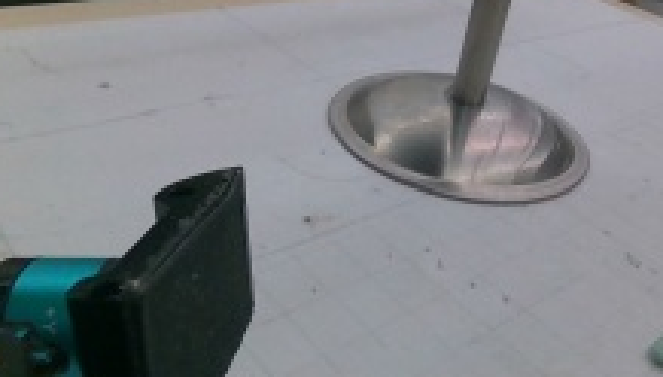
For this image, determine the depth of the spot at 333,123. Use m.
0.357 m

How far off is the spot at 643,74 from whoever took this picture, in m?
0.489 m

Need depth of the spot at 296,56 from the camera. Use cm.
43.7 cm

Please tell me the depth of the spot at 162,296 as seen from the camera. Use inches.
3.0 in

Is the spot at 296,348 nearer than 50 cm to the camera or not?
yes

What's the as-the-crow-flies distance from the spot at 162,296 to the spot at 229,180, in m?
0.029 m

